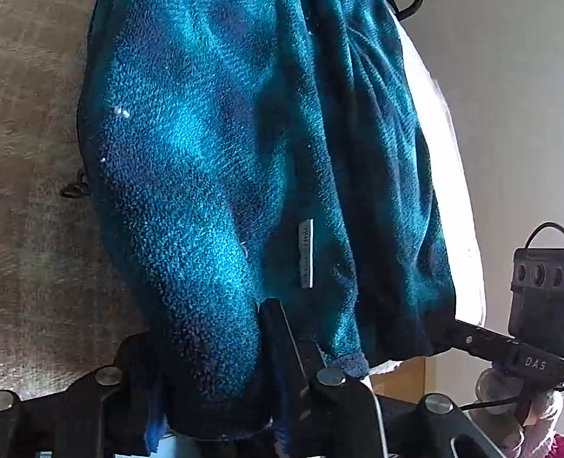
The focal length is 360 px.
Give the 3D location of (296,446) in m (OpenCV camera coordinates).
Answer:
(0.005, 0.048, 0.069)

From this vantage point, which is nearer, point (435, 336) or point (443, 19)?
point (435, 336)

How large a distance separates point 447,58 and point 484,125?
0.383 meters

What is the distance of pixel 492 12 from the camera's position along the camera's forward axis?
1256 millimetres

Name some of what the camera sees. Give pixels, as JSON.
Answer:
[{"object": "blue-and-teal plaid fleece jacket", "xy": [245, 109]}]

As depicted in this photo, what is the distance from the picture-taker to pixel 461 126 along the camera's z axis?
52.74 inches

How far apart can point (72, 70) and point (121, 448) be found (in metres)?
0.159

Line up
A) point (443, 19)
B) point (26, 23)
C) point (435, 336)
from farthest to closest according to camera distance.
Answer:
point (443, 19), point (435, 336), point (26, 23)

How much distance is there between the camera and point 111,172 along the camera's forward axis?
0.280 ft

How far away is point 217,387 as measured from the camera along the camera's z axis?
88 millimetres

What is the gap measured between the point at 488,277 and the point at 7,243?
54.92 inches

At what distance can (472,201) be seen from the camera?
49.91 inches

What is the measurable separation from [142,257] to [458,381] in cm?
145.8

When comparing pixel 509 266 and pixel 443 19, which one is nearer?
pixel 509 266

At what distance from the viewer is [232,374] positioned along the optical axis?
0.091 m

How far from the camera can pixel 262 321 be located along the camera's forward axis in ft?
0.347

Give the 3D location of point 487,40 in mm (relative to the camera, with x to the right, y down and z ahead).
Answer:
(973, -817, 1274)

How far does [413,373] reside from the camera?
1.223 metres
